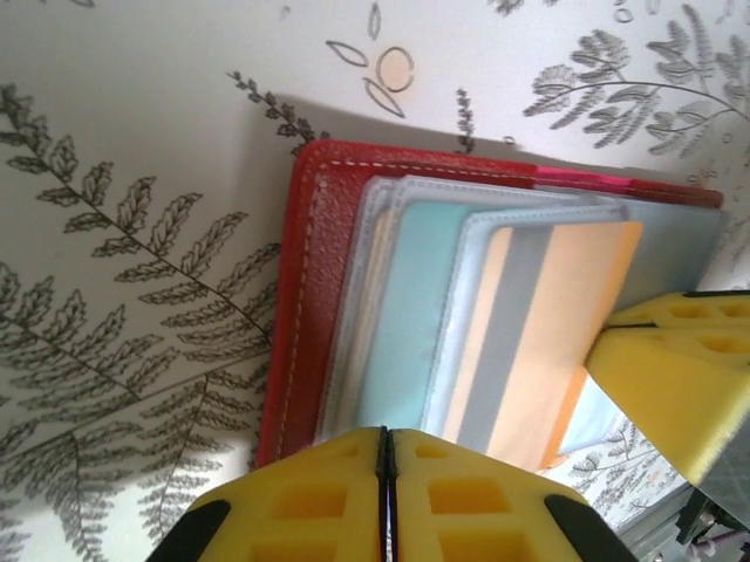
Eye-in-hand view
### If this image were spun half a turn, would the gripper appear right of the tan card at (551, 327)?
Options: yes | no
yes

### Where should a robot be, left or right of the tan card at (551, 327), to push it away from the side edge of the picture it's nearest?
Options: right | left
right

